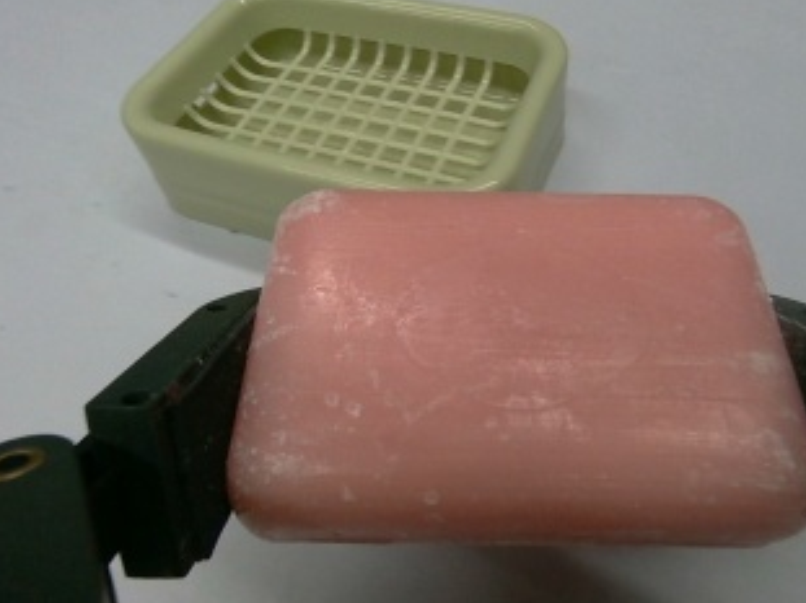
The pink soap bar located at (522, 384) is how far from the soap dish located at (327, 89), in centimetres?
About 15.2 cm.
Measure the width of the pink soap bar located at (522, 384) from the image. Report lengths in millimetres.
It's about 48 mm across.
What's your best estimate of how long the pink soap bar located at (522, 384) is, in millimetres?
Around 69 mm long.
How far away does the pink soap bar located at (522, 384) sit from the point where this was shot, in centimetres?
It's roughly 6.9 cm from the lens.
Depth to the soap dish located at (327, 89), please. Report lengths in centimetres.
Roughly 18.7 cm from the viewpoint.
